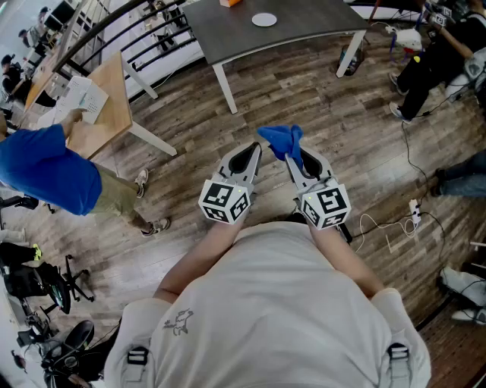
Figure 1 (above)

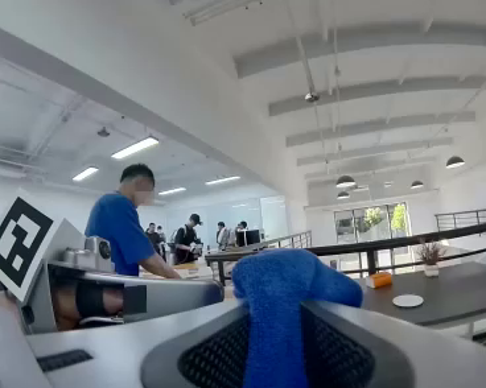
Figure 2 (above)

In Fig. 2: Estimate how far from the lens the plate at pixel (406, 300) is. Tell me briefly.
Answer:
Maybe 0.71 metres.
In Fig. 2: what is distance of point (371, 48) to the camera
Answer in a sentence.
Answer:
It's 1.99 metres away.
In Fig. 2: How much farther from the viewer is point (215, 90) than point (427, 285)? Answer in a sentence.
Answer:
I'd say 1.70 metres.
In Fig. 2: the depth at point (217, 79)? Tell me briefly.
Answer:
2.53 metres from the camera.
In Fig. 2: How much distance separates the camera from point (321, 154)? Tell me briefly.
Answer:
About 5.80 metres.
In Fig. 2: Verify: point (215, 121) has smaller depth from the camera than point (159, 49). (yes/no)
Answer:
no
